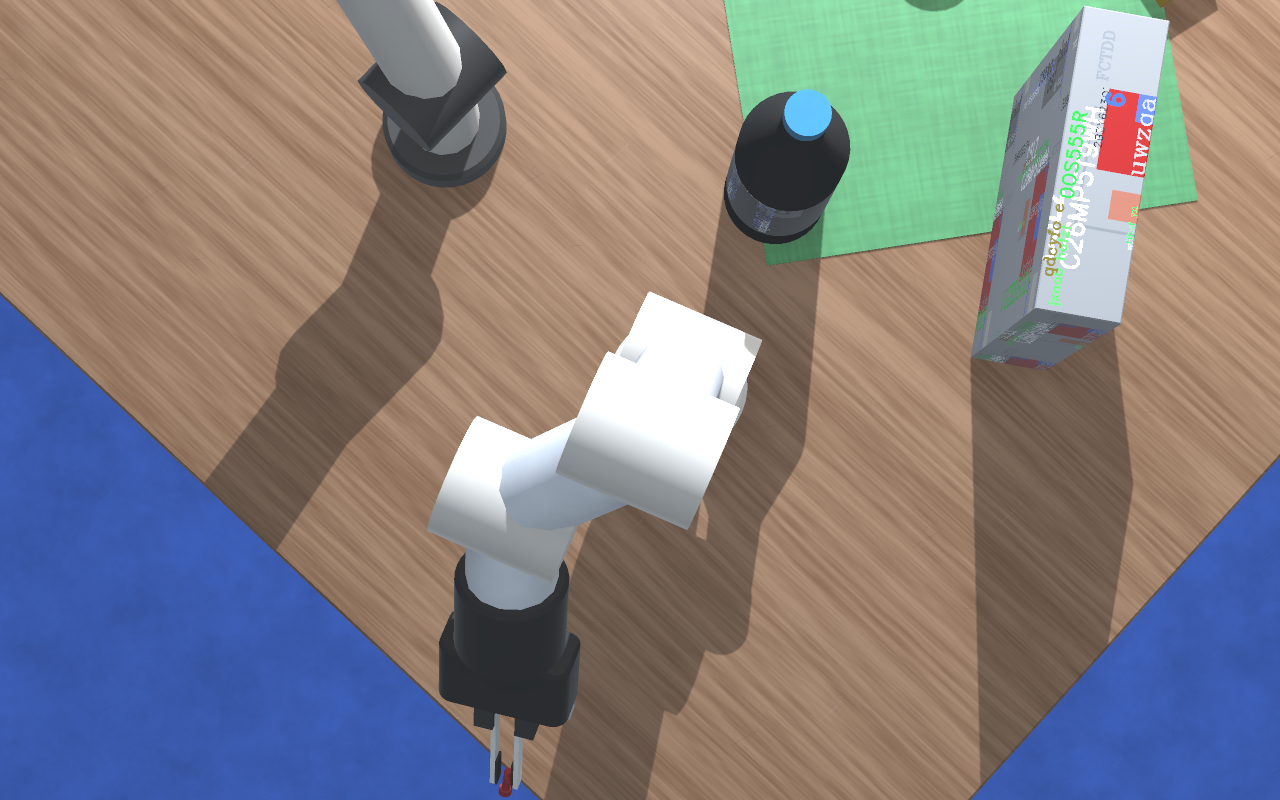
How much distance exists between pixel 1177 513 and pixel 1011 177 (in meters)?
0.280

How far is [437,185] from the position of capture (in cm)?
198.2

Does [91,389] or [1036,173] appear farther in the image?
[91,389]

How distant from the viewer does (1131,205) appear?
1.711 meters

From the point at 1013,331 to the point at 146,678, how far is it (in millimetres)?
1273

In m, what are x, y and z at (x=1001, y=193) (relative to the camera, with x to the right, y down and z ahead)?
(0.266, -0.152, 1.977)

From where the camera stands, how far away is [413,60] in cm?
172.3

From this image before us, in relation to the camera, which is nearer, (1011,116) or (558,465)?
(558,465)

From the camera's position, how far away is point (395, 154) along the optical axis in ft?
6.436

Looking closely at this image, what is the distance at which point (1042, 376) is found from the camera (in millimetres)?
1989

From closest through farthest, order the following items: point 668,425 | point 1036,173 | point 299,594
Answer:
1. point 668,425
2. point 1036,173
3. point 299,594

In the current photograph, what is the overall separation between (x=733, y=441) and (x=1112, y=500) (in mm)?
283

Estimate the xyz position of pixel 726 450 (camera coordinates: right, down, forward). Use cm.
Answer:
(6.4, 3.7, 197.9)

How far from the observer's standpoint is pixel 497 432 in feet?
5.415

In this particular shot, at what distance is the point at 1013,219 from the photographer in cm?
188.3

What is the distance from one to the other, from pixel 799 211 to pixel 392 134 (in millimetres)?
318

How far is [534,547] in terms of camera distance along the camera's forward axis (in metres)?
1.632
